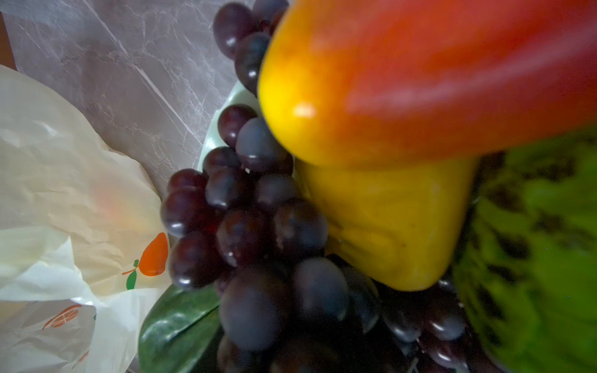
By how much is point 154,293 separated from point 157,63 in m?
0.220

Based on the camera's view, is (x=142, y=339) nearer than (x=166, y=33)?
Yes

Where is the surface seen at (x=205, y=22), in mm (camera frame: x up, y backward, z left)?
(125, -177, 72)

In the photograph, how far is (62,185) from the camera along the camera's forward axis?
148 mm

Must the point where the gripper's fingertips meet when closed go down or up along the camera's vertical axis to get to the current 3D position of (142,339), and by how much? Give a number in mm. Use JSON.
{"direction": "down", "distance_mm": 25}

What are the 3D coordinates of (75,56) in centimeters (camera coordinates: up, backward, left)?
(16.4, -29.3, 30.3)

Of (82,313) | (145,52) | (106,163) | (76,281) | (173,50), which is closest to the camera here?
(76,281)

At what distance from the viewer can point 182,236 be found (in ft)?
0.278

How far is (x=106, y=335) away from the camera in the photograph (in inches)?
5.53

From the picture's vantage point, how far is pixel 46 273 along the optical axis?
0.370 feet

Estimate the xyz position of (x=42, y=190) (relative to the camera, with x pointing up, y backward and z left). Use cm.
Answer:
(-0.6, -13.8, 16.5)

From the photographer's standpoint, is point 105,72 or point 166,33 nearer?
point 166,33

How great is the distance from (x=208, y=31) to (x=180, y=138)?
0.324ft

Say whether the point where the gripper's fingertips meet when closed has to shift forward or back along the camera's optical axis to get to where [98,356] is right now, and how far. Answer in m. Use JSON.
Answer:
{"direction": "forward", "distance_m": 0.039}

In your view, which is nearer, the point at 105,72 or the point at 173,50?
the point at 173,50

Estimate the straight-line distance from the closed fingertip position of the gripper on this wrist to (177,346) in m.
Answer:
0.058

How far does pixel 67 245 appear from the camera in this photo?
0.424 feet

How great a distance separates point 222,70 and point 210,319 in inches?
6.70

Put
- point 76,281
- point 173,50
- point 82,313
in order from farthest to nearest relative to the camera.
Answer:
point 82,313
point 173,50
point 76,281

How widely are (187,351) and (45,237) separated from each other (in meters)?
0.107

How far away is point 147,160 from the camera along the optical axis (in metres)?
0.255

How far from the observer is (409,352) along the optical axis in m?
0.101

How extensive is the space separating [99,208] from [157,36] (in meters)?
0.162

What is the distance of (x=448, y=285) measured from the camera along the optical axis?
95 mm

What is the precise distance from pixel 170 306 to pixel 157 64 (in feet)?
0.712

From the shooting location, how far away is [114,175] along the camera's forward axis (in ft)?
0.602

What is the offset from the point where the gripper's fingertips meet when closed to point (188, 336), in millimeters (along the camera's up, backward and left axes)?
(-18, -5, 47)
